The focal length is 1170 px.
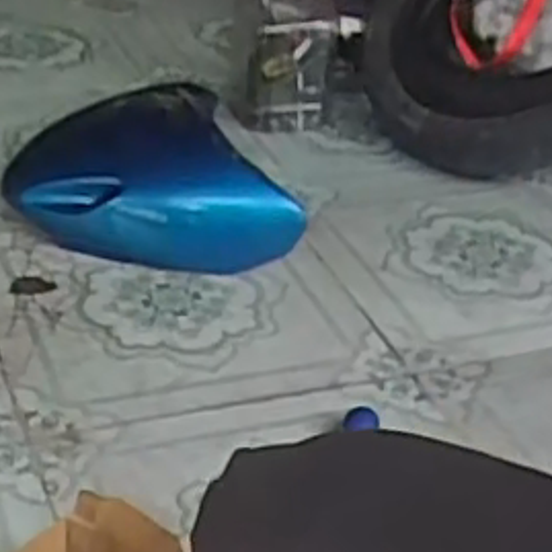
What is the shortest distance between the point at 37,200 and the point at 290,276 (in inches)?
12.27

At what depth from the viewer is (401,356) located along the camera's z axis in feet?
4.063

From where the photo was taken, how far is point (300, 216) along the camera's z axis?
139.3cm

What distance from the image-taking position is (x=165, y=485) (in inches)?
41.06

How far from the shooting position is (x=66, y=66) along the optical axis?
190.8 centimetres

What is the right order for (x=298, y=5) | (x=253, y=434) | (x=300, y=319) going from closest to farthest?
(x=253, y=434) < (x=300, y=319) < (x=298, y=5)

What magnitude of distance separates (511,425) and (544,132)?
1.670 ft

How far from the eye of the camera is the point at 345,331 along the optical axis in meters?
1.256

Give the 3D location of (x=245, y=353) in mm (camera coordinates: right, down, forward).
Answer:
(-32, 82, 1225)

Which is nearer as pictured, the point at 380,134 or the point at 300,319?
the point at 300,319

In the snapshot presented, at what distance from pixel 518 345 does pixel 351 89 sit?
0.660 meters

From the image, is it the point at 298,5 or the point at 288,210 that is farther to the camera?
the point at 298,5

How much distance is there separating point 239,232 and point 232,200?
0.127 feet

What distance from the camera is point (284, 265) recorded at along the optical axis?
4.416ft

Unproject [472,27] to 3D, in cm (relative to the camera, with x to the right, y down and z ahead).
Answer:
(31.0, -39.0, 184.3)

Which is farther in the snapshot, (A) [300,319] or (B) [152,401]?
(A) [300,319]

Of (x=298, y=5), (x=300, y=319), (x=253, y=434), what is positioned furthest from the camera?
(x=298, y=5)

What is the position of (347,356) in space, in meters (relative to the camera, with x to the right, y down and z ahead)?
(0.075, 0.084, 1.218)

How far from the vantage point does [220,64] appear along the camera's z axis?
1931mm

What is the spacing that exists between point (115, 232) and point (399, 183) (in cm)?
42.2

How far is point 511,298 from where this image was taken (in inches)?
53.06

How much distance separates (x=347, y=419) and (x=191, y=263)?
0.337m

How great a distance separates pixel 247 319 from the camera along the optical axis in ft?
4.180
